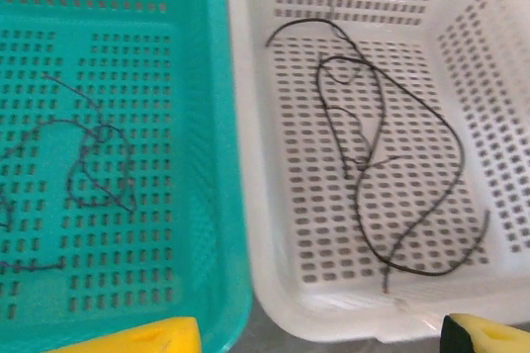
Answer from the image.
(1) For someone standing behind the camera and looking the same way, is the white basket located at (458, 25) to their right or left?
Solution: right
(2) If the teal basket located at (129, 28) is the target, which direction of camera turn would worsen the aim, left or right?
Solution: right
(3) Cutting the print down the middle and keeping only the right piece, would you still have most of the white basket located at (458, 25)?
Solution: yes
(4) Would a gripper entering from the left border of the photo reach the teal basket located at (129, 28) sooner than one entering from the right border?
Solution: yes
